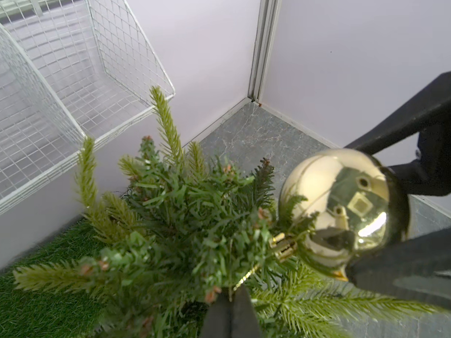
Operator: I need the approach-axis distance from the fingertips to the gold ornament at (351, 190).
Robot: 0.018 meters
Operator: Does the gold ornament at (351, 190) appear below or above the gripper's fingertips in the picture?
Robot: above
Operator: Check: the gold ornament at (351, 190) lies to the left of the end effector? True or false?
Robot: false
